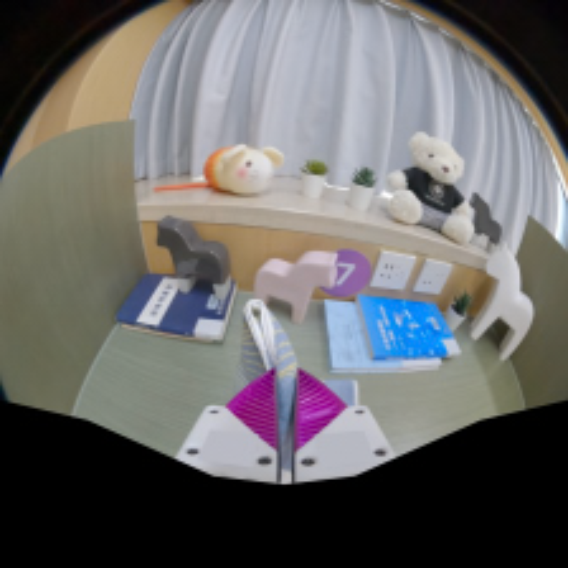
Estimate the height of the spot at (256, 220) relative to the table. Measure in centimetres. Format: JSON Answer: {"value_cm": 17.3}
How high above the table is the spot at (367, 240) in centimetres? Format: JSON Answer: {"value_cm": 16.3}
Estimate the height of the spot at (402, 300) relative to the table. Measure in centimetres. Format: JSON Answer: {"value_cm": 3.3}
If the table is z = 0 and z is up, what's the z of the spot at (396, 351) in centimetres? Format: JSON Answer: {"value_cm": 2.7}
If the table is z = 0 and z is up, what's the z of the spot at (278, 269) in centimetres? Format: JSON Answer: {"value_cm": 10.6}
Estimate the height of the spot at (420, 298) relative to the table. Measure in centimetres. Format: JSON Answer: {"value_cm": 4.4}
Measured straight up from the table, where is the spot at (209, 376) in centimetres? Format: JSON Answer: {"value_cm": 0.0}
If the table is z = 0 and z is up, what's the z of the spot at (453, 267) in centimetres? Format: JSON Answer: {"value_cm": 14.6}
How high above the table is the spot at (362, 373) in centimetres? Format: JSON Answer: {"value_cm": 0.0}
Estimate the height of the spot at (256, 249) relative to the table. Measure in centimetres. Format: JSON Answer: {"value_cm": 11.3}
